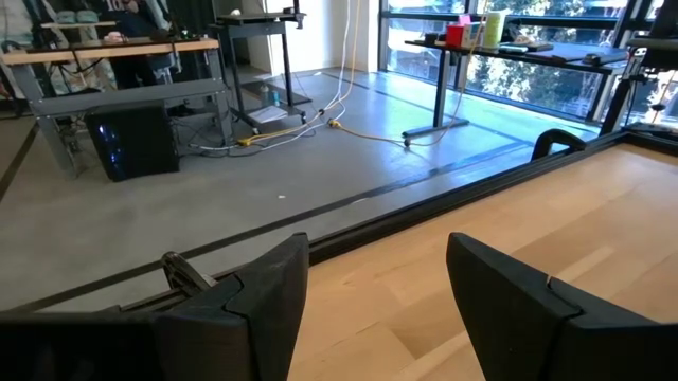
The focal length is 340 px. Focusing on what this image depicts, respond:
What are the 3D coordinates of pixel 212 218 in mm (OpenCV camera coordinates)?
(-710, 136, 1869)

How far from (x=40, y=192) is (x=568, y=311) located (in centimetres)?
284.9

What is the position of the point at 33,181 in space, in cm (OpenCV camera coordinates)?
(-206.6, -8.2, 226.6)

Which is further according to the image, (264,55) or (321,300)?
(264,55)

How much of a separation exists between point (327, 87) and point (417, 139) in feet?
5.84

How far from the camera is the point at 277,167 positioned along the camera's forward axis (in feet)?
7.85

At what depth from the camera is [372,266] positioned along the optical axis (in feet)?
1.28

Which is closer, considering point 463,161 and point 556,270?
point 556,270

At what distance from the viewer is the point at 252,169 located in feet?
7.77

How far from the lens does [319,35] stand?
180.99 inches

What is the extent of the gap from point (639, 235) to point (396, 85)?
4058mm

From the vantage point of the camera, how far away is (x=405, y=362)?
0.28 meters

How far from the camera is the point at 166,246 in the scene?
1.68 metres

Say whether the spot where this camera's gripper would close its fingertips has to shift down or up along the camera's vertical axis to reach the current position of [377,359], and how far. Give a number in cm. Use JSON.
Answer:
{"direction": "down", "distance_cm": 12.1}

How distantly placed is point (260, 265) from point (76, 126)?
114.39 inches

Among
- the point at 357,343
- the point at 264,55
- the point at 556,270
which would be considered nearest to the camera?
the point at 357,343

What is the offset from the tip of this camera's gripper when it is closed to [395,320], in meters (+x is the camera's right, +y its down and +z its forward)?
(0.040, 0.101, 0.214)

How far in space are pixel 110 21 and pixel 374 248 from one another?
8.471 feet

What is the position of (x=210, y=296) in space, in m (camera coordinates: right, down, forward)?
(-0.026, 0.020, 0.066)

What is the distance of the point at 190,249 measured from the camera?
164.7 centimetres

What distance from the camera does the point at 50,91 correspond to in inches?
82.57

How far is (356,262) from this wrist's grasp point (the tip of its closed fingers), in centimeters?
29.2

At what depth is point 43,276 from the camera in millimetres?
1497

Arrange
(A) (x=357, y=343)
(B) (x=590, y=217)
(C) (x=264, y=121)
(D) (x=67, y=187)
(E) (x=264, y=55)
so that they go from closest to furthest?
(A) (x=357, y=343), (B) (x=590, y=217), (D) (x=67, y=187), (C) (x=264, y=121), (E) (x=264, y=55)

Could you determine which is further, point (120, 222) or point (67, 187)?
point (67, 187)

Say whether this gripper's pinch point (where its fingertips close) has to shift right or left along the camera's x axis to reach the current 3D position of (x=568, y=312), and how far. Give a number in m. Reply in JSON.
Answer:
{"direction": "right", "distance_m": 0.030}

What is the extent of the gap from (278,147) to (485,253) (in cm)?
267.8
